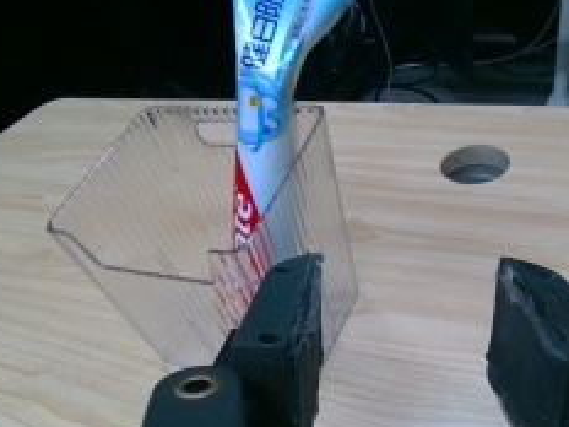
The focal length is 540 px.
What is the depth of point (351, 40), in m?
1.71
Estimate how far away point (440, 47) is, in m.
1.66
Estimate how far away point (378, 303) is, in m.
0.31
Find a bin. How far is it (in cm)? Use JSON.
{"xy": [150, 251], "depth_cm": 29.5}
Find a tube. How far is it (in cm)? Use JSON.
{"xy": [263, 123], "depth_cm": 20.7}
